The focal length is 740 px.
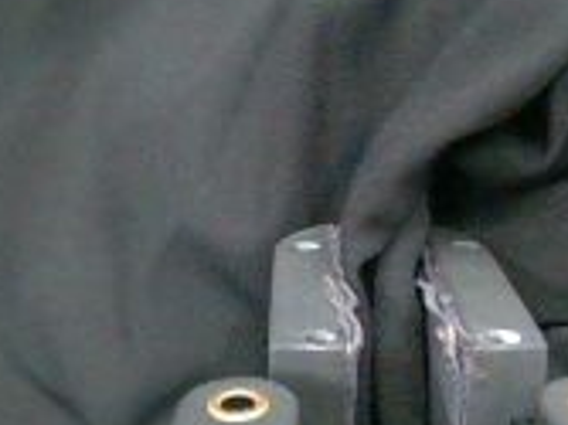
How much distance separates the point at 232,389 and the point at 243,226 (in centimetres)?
4.0

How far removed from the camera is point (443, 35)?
0.300 feet

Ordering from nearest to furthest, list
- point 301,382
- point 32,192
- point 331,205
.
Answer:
point 301,382, point 331,205, point 32,192

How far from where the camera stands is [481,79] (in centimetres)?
8.7

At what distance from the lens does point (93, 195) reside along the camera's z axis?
14.1cm

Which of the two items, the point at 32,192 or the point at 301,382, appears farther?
the point at 32,192

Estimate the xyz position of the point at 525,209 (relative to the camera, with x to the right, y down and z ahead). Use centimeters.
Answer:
(3.2, 0.0, 9.8)

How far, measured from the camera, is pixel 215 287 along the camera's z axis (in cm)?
11.3

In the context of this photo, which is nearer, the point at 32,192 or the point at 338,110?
the point at 338,110

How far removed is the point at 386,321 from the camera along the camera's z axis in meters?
0.085

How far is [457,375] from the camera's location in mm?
73

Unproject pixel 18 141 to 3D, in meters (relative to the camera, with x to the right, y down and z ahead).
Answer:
(-0.055, -0.015, 0.158)

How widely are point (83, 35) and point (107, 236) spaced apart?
4.9cm

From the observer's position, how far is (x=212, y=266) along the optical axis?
0.113 meters

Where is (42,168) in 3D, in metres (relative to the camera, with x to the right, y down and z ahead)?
(-0.049, -0.009, 0.152)

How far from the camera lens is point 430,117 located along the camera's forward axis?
0.088 meters

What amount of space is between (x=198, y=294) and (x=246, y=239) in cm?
1.3

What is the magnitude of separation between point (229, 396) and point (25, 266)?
88 millimetres

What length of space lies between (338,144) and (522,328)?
3.8 cm

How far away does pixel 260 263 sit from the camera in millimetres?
106

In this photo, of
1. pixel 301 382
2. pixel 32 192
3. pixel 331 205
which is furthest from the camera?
pixel 32 192
